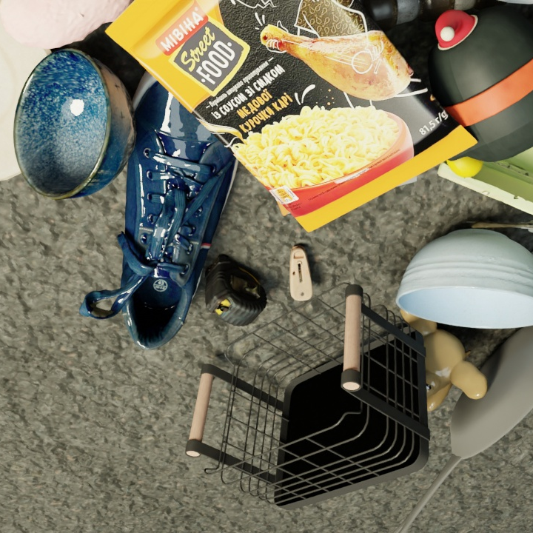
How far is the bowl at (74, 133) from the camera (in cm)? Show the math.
Opposite edges: (73, 48), (73, 198)
Real span ≈ 11.8 cm
Span in the image = 198 - 48 = 150 px
Focal length ≈ 680 px
Depth = focal length × real span / span in the image = 680 × 11.8 / 150 = 53.5 cm
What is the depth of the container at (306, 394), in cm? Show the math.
Opposite edges: (185, 445), (429, 443)
Real span ≈ 25.6 cm
Span in the image = √((429 - 185)² + (445 - 443)²) = 244 px
Depth = focal length × real span / span in the image = 680 × 25.6 / 244 = 71.3 cm
